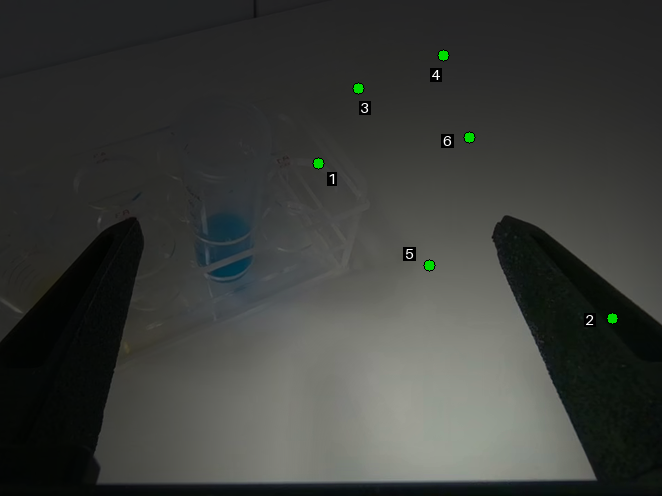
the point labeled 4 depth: 39.0 centimetres
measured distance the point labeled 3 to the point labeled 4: 9.3 centimetres
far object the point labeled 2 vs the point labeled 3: the point labeled 3
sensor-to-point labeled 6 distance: 33.8 centimetres
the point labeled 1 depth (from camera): 30.5 centimetres
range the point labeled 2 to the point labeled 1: 23.6 centimetres
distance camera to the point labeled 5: 27.2 centimetres
